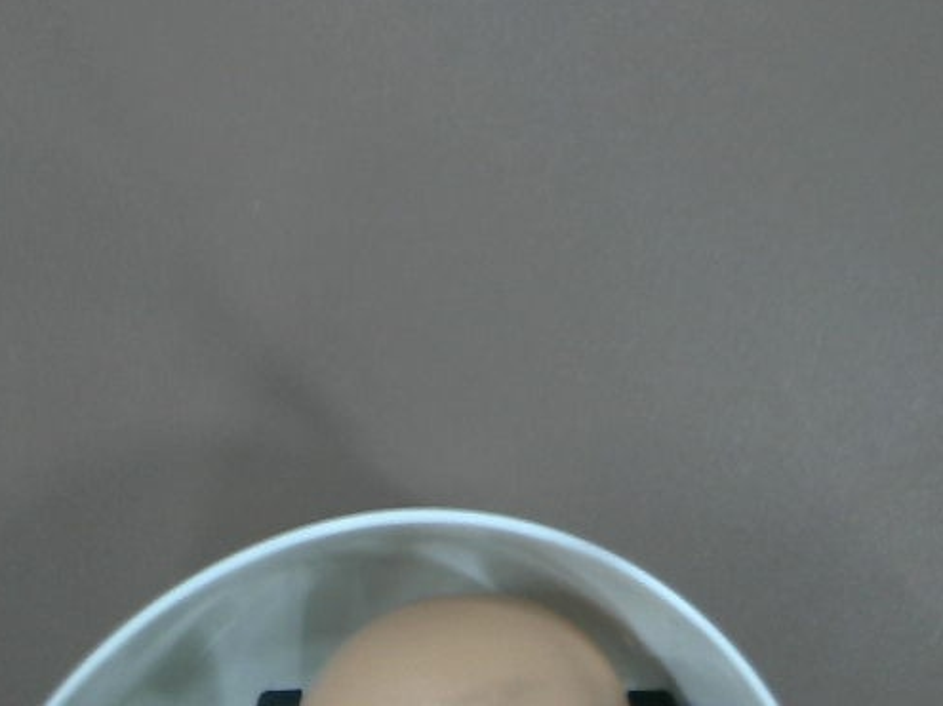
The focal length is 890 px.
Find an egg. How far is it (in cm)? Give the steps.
Location: (471, 649)
Opposite edges: (338, 650), (597, 650)
Size in the image = 597 - 338 = 259 px
Actual size ≈ 4.4 cm
Depth = focal length × actual size / size in the image = 890 × 4.4 / 259 = 15.1 cm
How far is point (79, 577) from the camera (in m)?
0.16
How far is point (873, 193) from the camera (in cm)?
18.3
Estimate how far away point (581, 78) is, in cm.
17.9
